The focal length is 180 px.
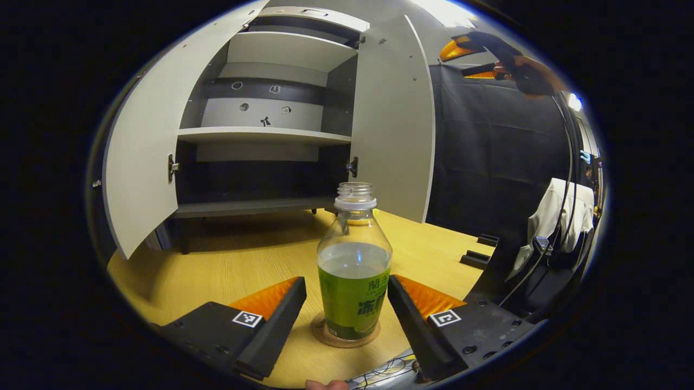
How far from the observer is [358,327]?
0.381 ft

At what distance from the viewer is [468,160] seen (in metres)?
0.89

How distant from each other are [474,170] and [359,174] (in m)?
0.90

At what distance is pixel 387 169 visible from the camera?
0.37 meters

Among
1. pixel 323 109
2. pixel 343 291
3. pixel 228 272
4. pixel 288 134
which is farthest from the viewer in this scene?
pixel 323 109

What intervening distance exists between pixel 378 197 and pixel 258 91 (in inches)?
25.12

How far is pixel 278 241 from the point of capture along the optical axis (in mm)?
456

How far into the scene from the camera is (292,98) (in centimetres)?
57.7

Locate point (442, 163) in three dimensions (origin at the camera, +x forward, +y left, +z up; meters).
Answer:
(1.052, -0.670, 0.274)

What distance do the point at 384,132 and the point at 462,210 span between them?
3.114 feet

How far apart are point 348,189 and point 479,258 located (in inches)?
18.49

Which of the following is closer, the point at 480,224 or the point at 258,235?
the point at 258,235

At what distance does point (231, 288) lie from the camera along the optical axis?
226 millimetres

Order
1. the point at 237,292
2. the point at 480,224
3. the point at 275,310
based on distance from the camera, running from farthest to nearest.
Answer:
the point at 480,224
the point at 237,292
the point at 275,310

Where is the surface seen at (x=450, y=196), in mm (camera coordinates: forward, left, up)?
(1029, -712, 8)

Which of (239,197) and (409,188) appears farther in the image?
(239,197)

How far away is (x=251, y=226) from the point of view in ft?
1.71

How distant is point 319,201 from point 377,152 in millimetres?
219

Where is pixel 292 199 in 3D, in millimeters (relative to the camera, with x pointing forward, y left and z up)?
(489, 155, -4)

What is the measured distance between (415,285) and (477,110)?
1256mm

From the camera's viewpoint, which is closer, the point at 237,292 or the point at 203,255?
the point at 237,292

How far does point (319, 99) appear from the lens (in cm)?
64.0

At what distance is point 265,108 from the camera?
1.745ft
